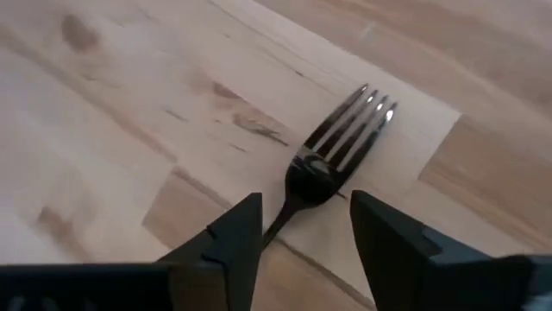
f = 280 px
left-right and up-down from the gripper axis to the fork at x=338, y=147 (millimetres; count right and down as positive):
[17, -13]
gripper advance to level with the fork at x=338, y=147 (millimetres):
29
